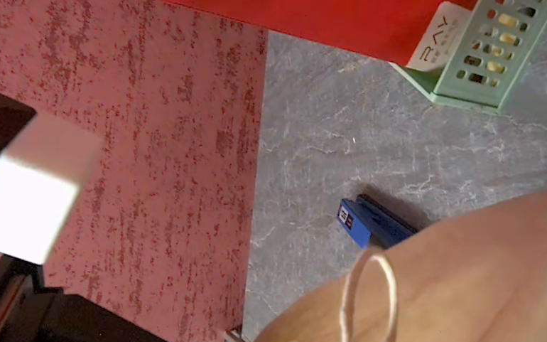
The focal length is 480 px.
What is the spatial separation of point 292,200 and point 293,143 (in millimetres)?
77

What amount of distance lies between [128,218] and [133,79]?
0.652 feet

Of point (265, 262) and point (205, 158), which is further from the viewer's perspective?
point (205, 158)

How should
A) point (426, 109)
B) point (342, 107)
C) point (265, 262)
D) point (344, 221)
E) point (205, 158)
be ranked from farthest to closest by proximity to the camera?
point (205, 158), point (265, 262), point (342, 107), point (344, 221), point (426, 109)

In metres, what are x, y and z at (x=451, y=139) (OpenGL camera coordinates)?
(0.179, 0.030, -0.453)

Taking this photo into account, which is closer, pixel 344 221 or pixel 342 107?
pixel 344 221

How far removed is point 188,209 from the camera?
2.703 feet

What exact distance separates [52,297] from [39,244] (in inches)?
2.61

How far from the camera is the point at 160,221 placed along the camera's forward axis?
2.646ft

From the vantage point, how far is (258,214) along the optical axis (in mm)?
796

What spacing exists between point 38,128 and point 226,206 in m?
0.71

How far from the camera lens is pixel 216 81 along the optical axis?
826mm

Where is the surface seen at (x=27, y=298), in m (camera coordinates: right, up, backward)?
(-0.089, -0.043, -0.199)

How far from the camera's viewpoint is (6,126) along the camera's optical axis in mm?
144

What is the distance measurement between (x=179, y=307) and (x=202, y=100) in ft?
1.04

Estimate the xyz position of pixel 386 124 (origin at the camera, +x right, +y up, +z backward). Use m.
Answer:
(0.134, 0.051, -0.535)

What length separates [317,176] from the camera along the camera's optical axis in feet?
2.15

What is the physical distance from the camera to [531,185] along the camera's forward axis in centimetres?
37.5

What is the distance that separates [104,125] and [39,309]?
1.941 feet

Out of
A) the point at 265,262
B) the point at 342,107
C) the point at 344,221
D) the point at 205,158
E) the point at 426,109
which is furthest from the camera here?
the point at 205,158

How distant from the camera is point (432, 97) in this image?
1.185 feet

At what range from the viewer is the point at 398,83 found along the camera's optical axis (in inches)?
20.44
